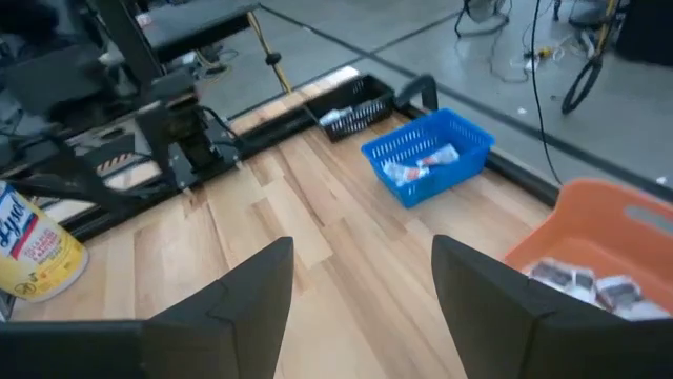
### Is the orange bin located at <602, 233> rightward of where the gripper currently is?
yes

### How far does the hand have to reach forward to get level with the orange bin in inches? Just the number.
8.6

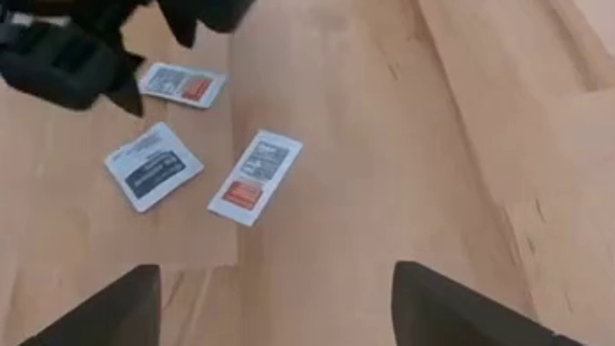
### Is the white packet located at <152, 165> rightward of where the gripper currently is?
no

### How far does the hand have to reach forward to get level with the white packet located at <152, 165> in inches? Just the number.
10.0

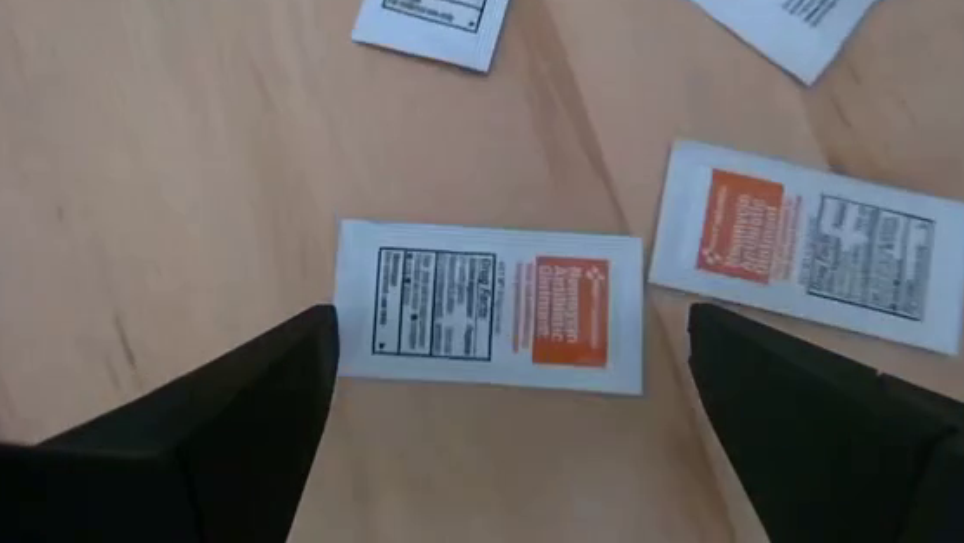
### How far does the hand have to reach forward to get level with the white packet located at <475, 306> in inches? Just the number.
0.3

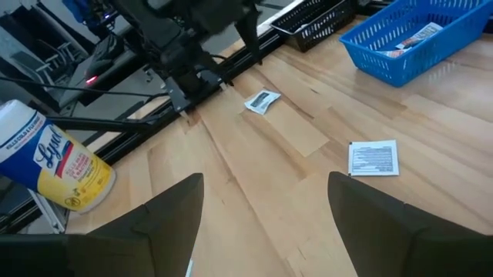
### How far does the hand have to reach forward to get level with the white packet located at <257, 104> in inches? Just the number.
13.9

